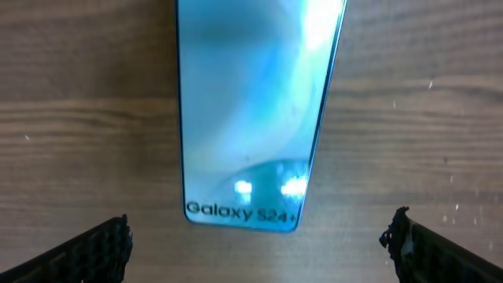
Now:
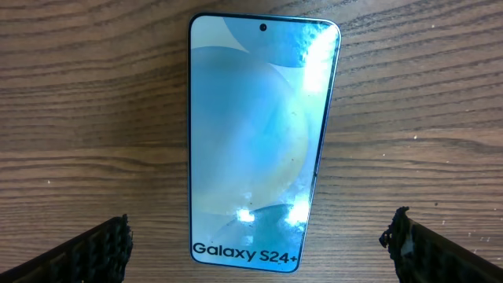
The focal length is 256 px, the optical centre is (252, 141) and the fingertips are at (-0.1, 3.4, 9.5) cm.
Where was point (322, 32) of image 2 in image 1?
out of view
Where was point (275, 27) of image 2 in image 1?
out of view
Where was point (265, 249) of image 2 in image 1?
[262, 207]
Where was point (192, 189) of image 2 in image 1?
[184, 146]
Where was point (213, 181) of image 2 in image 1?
[207, 139]
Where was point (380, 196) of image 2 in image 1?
[387, 152]
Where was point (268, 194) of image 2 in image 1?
[266, 149]
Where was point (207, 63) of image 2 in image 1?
out of view
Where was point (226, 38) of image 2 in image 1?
out of view
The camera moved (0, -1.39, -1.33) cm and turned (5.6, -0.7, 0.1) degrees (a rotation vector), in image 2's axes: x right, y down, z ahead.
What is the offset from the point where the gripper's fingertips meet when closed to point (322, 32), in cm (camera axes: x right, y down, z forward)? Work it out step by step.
In image 1: out of view, so can't triangulate
Depth by eye ≈ 12.4 cm
Right of the camera = (x − centre x) × depth ÷ focal length = (322 − 252) × 12.4 ÷ 256 = 3.4 cm
Down from the camera = (y − centre y) × depth ÷ focal length = (32 − 141) × 12.4 ÷ 256 = -5.3 cm
Offset = (right, down, depth) − fingertips = (3.4, -5.3, 12.4) − (-0.1, 3.4, 9.5) = (3.5, -8.7, 2.9) cm
Would closing now pinch that exact spot? no
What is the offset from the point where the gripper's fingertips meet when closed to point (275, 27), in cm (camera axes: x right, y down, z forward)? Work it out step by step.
In image 1: out of view, so can't triangulate
Depth by eye ≈ 12.4 cm
Right of the camera = (x − centre x) × depth ÷ focal length = (275 − 252) × 12.4 ÷ 256 = 1.1 cm
Down from the camera = (y − centre y) × depth ÷ focal length = (27 − 141) × 12.4 ÷ 256 = -5.5 cm
Offset = (right, down, depth) − fingertips = (1.1, -5.5, 12.4) − (-0.1, 3.4, 9.5) = (1.2, -8.9, 2.9) cm
Would closing now pinch that exact spot? no
